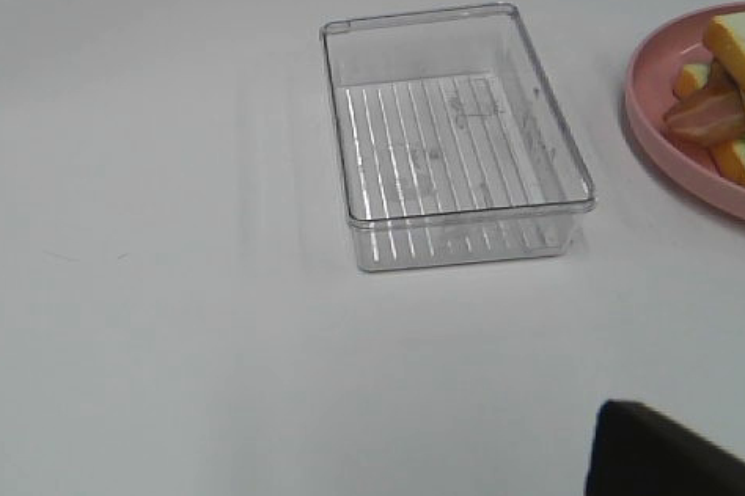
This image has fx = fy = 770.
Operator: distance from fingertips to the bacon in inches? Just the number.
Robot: 17.5
